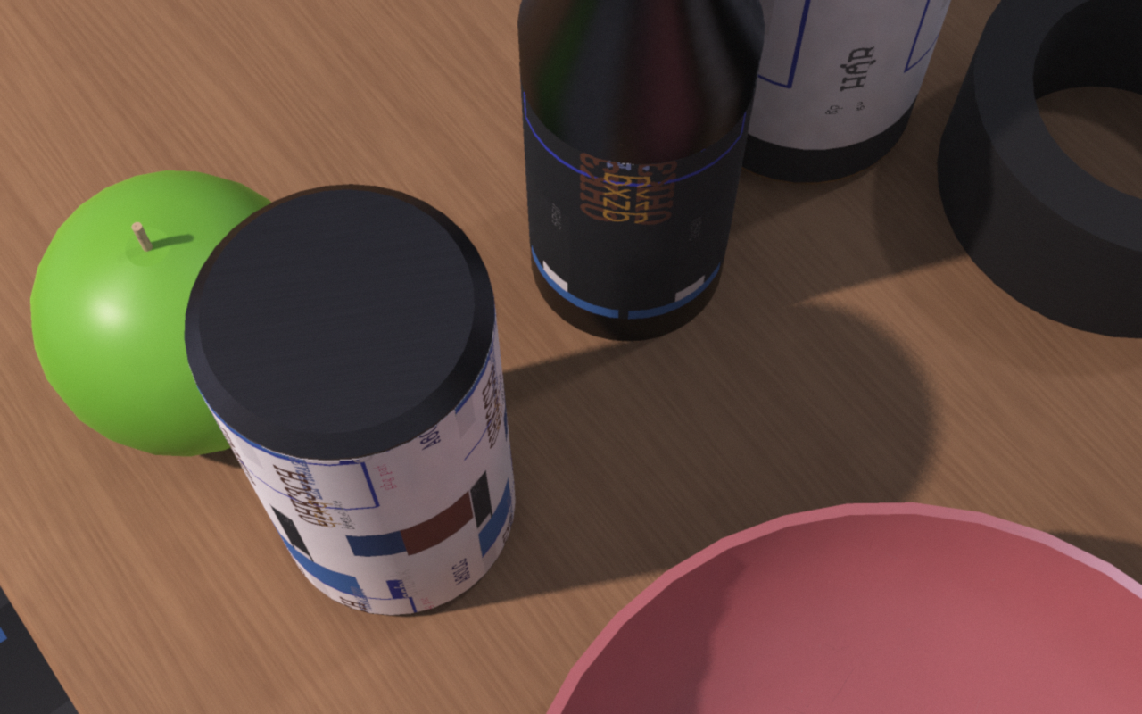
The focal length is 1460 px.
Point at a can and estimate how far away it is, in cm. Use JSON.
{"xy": [361, 391], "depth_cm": 29.8}
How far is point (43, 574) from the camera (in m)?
0.408
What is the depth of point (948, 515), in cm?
36.3
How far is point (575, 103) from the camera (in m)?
0.340
